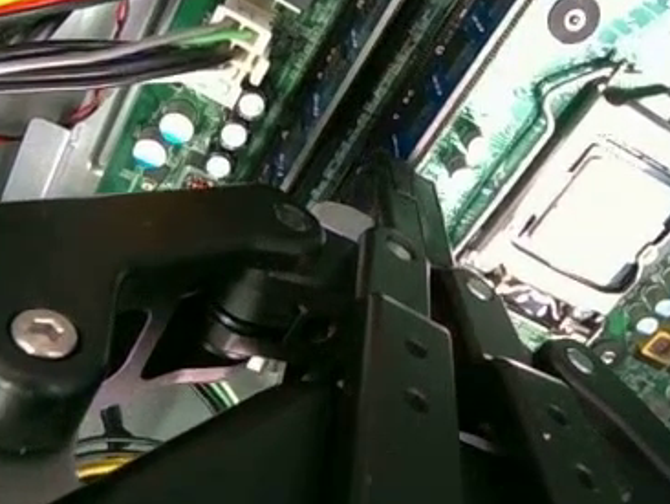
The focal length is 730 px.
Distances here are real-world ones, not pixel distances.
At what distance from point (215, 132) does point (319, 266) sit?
6.5cm

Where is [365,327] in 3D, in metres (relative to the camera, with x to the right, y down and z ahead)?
(0.004, 0.010, 0.095)

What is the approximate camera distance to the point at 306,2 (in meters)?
0.148

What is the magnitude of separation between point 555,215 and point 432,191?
1.79 inches

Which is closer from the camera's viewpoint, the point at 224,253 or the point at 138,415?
the point at 224,253

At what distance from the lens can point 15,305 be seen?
76 mm

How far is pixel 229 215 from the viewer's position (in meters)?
0.111

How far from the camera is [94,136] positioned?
0.187 m

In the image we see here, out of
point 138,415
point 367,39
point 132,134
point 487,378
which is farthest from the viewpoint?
point 138,415

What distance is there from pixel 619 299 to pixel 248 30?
0.415 feet

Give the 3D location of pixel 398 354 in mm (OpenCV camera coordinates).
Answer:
(8, 13, 92)

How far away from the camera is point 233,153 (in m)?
0.172

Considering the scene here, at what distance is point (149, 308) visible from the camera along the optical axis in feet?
0.328

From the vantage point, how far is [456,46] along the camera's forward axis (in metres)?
0.162

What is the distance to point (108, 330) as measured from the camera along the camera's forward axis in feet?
0.261

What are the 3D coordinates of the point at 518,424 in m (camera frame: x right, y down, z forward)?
(0.023, 0.022, 0.092)

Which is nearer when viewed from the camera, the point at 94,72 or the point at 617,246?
the point at 94,72

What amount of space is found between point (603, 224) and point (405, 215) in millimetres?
73

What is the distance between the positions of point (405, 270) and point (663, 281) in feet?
0.372

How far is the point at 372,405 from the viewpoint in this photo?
0.081 meters

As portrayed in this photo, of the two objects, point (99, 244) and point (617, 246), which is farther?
point (617, 246)

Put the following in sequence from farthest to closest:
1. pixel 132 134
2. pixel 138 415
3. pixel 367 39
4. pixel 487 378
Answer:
pixel 138 415, pixel 132 134, pixel 367 39, pixel 487 378

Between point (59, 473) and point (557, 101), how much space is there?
0.466 ft
